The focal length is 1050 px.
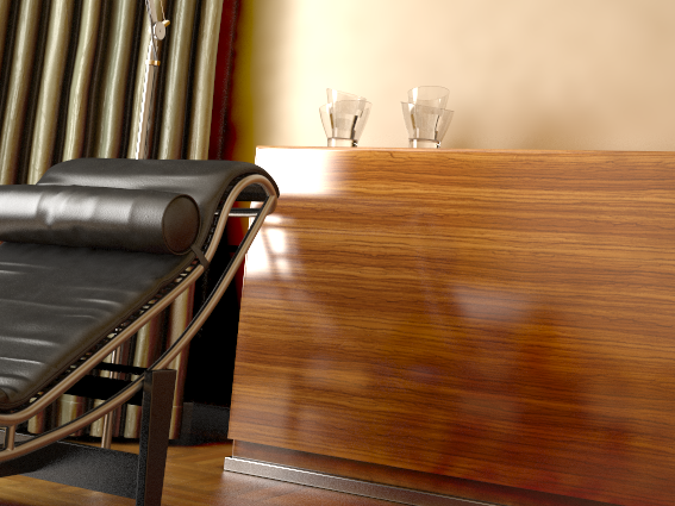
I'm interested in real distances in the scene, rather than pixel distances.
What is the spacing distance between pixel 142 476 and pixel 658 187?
1306 mm

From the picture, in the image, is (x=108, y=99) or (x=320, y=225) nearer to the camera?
(x=320, y=225)

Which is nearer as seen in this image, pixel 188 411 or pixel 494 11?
pixel 494 11

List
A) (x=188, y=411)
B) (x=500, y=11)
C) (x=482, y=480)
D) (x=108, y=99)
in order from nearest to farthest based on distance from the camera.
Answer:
(x=482, y=480) → (x=500, y=11) → (x=108, y=99) → (x=188, y=411)

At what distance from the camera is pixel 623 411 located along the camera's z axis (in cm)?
248

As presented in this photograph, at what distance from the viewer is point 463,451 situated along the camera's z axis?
2677 millimetres

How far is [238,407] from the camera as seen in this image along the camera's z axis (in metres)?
3.02

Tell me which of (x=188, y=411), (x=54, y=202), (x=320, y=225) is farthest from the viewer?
(x=188, y=411)

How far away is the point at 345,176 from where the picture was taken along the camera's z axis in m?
2.89

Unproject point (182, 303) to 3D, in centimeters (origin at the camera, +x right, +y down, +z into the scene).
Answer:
(-48, 15, 337)

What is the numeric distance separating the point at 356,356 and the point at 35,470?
0.86m

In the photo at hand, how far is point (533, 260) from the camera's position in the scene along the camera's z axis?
2.61 m

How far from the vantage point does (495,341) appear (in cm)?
265

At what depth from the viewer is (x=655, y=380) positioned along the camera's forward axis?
8.03 ft

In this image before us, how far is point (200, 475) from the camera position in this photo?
9.69 ft

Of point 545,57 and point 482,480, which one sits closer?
point 482,480

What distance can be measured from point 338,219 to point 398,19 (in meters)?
0.81

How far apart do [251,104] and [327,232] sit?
2.86 feet

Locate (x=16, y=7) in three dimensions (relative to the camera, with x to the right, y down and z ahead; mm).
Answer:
(-1039, -789, 3382)

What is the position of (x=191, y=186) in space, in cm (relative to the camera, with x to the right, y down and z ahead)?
(-33, -15, 240)

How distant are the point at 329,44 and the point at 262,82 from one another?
0.28 meters

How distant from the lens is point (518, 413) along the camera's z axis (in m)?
2.61

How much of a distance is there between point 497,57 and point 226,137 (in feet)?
3.34
